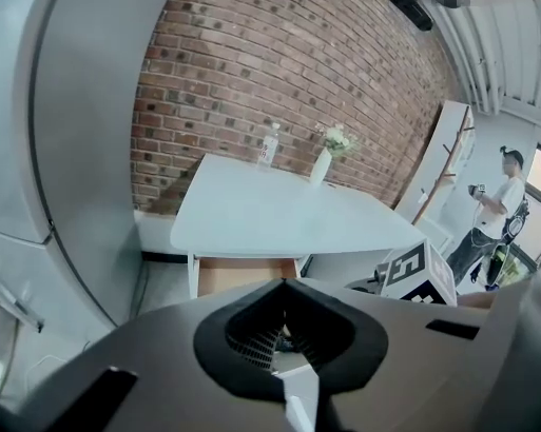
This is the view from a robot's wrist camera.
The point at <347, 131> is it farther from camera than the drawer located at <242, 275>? Yes.
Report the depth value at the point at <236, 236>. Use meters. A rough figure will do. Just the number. 0.31
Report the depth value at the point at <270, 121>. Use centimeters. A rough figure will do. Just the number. 70
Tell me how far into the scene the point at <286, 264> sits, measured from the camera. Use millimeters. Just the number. 518
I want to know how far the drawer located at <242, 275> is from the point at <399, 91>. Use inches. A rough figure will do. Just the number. 58
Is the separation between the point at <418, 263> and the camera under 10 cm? No.
